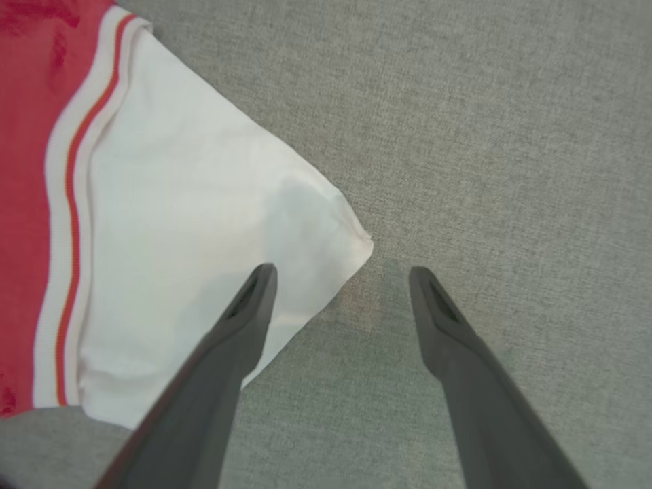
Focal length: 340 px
Seen from the camera, the spot at (479, 123) lies at a depth of 138 millimeters.
The depth of the spot at (569, 160) is 141 millimeters.
The range from the camera to the spot at (20, 71) is 128 millimeters.
The range from the camera to the spot at (297, 348) is 141 millimeters.
The spot at (485, 368) lies at roughly 70 millimeters from the camera.
From where the picture was taken, the spot at (557, 25) is about 139 millimeters away.
